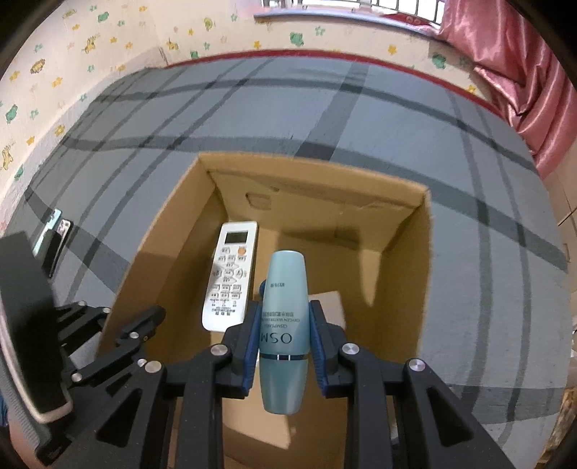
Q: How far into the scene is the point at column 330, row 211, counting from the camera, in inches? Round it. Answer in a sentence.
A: From the viewpoint of this photo, the point at column 330, row 211 is 8 in away.
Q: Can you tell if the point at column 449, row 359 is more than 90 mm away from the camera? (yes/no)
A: Yes
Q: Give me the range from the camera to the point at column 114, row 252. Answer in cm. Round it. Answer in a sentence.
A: The z-distance from the camera to the point at column 114, row 252 is 29 cm.
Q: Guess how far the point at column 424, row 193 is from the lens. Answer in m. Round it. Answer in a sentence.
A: In camera coordinates, the point at column 424, row 193 has a depth of 0.15 m.
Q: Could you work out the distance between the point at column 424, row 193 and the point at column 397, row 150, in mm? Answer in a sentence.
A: The point at column 424, row 193 and the point at column 397, row 150 sit about 243 mm from each other.
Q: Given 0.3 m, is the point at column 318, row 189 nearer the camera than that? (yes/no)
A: Yes
